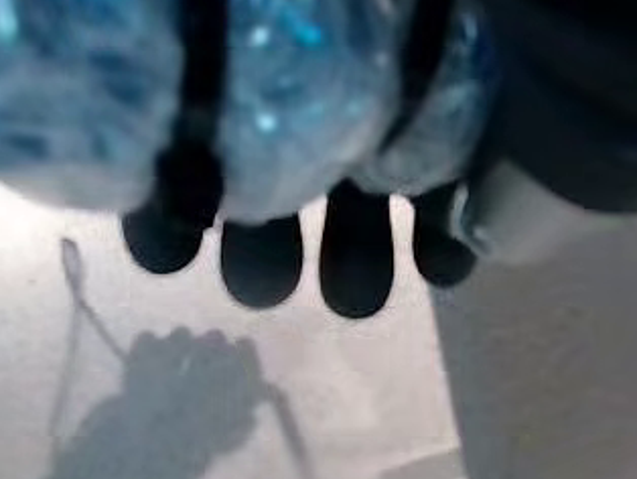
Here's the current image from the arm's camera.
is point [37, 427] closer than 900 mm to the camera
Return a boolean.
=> True
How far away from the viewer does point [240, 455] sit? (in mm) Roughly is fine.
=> 405
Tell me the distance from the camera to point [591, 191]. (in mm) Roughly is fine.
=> 86
